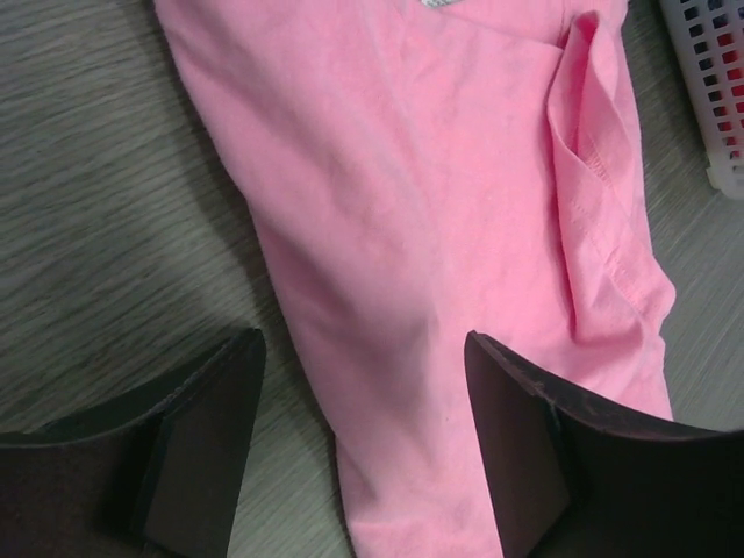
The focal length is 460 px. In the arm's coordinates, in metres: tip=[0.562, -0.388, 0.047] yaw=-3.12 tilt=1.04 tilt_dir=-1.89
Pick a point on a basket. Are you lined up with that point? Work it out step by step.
Basket: pixel (706, 28)
Where the gripper would land if lowered vertically: (362, 337)
Offset right in the picture ≈ 0.223 m
Offset up in the picture ≈ 0.173 m
Picture right, in the arm's axes = (cos(yaw), sin(yaw)) = (cos(-3.12), sin(-3.12)) = (-1.000, -0.022)
Picture up, in the arm's axes = (-sin(yaw), cos(yaw)) = (0.022, -1.000)
Move = offset right × picture right + offset up × picture up = 0.223 × (-1.000, -0.022) + 0.173 × (0.022, -1.000) = (-0.219, -0.178) m
New position = tip + move = (0.562, -0.388) + (-0.219, -0.178) = (0.343, -0.566) m
Length of the move = √((-0.219)² + (-0.178)²) = 0.282 m
Lined up (within 0.02 m)? 0.282 ≥ 0.02, so no
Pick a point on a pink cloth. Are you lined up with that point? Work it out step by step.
Pink cloth: pixel (435, 163)
Where the gripper would land if lowered vertically: (362, 337)
Offset right in the picture ≈ 0.036 m
Offset up in the picture ≈ 0.066 m
Picture right, in the arm's axes = (cos(yaw), sin(yaw)) = (cos(-3.12), sin(-3.12)) = (-1.000, -0.022)
Picture up, in the arm's axes = (-sin(yaw), cos(yaw)) = (0.022, -1.000)
Move = offset right × picture right + offset up × picture up = 0.036 × (-1.000, -0.022) + 0.066 × (0.022, -1.000) = (-0.035, -0.067) m
New position = tip + move = (0.562, -0.388) + (-0.035, -0.067) = (0.527, -0.455) m
Length of the move = √((-0.035)² + (-0.067)²) = 0.076 m
Lined up (within 0.02 m)? 0.076 ≥ 0.02, so no
